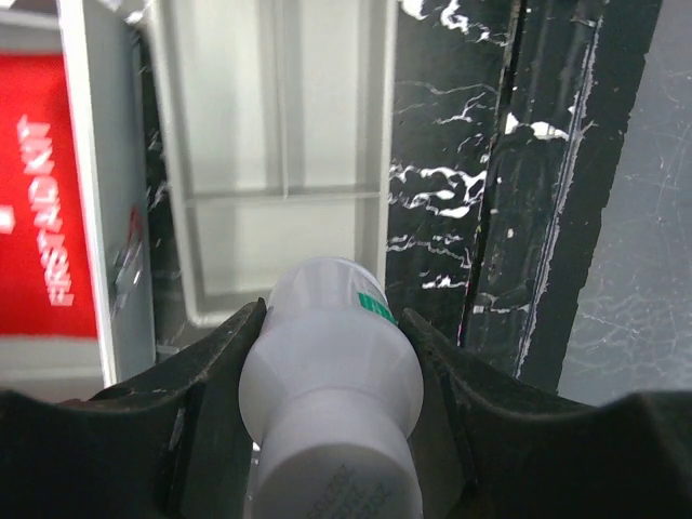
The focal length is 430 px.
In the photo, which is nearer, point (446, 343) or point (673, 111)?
point (446, 343)

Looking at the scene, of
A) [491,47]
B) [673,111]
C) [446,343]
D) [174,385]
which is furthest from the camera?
[673,111]

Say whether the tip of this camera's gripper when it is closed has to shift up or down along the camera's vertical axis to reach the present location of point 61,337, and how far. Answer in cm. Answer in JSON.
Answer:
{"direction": "down", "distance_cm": 3.4}

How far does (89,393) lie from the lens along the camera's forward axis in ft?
1.091

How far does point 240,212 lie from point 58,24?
15.4 cm

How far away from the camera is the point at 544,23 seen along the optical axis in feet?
1.042

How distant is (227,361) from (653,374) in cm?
57.0

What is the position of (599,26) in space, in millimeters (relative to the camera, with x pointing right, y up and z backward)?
(203, 183, -326)

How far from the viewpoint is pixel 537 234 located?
1.258 feet

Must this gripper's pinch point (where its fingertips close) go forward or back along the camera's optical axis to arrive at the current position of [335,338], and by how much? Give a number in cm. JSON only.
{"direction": "back", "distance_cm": 5.3}

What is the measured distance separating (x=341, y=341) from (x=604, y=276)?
41.8 cm

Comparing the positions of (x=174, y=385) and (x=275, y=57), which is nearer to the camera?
(x=174, y=385)

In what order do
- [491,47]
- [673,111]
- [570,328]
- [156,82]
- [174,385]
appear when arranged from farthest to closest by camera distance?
[570,328] → [673,111] → [491,47] → [156,82] → [174,385]

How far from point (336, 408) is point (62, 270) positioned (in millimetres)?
254

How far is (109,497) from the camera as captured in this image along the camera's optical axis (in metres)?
0.052

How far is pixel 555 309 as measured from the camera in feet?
1.371

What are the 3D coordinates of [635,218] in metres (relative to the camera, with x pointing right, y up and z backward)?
(0.285, 0.042, -0.403)

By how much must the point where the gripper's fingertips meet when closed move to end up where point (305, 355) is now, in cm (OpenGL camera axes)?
(-0.5, -0.2, 5.5)

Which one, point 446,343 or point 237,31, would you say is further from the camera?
point 237,31

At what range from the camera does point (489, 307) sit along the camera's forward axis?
400 millimetres

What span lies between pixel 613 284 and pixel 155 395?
1.541ft

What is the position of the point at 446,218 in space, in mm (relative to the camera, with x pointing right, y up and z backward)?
(90, 36, -355)

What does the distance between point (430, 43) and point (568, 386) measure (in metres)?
0.383

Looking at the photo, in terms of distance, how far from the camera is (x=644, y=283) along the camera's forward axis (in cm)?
43.7

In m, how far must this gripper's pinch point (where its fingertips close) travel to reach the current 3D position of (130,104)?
0.194

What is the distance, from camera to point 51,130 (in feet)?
0.753

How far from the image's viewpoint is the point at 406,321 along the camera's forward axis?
129mm
